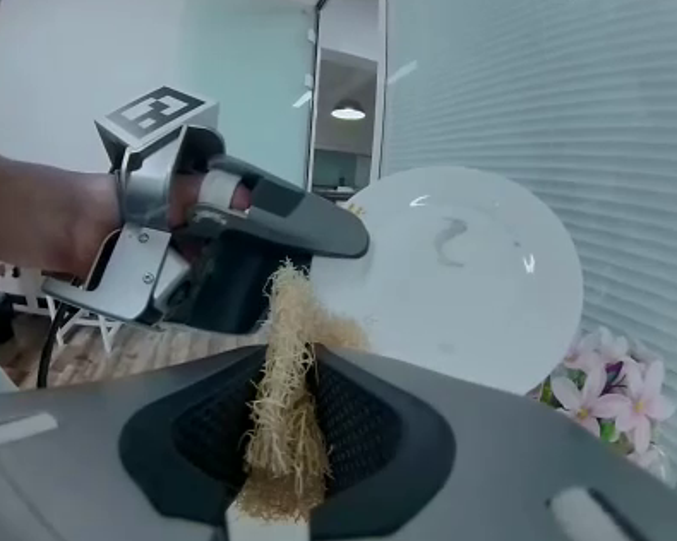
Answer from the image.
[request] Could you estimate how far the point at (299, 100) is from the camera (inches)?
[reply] Approximately 56.2 inches.
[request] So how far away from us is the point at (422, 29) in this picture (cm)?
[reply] Approximately 54.1 centimetres.
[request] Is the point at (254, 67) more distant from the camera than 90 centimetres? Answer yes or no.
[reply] Yes.
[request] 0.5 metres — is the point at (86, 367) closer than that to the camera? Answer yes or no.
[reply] No.
